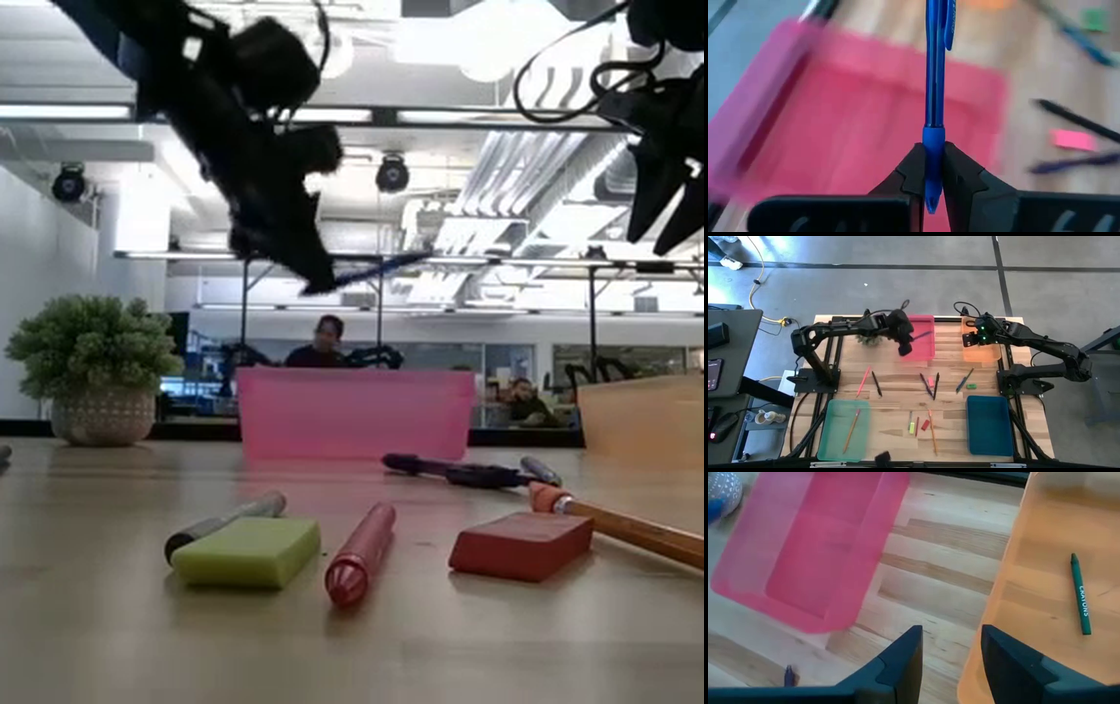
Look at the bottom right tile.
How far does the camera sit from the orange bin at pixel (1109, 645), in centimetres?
Approximately 23.4 centimetres.

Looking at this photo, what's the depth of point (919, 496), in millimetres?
Approximately 340 millimetres.

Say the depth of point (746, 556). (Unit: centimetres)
Approximately 35.6 centimetres.

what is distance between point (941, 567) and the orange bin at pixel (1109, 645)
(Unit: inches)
Approximately 7.8 inches.

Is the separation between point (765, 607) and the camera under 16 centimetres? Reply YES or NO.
NO.

